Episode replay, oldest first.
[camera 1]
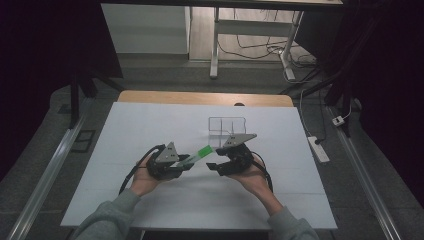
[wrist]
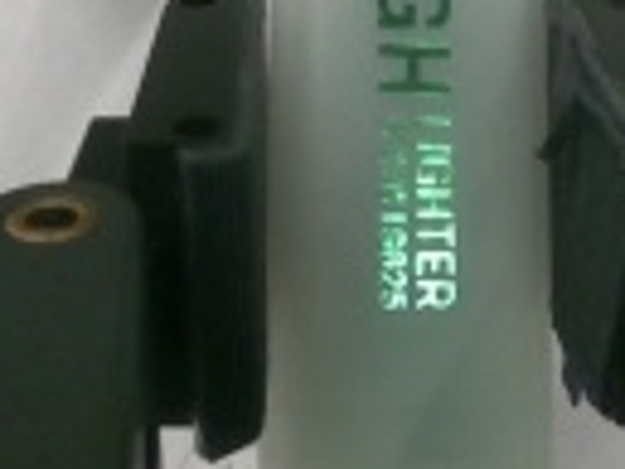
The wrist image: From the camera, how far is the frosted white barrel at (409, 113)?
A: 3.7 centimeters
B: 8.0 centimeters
B
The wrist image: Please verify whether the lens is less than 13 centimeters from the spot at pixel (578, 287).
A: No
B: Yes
B
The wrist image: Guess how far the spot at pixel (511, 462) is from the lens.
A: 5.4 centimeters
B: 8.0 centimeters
B
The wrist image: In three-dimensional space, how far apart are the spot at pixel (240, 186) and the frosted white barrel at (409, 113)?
1.6 centimeters
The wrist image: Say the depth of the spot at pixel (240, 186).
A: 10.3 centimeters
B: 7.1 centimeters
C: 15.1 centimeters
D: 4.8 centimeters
B
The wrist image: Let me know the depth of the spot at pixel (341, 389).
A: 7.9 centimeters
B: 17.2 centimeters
A
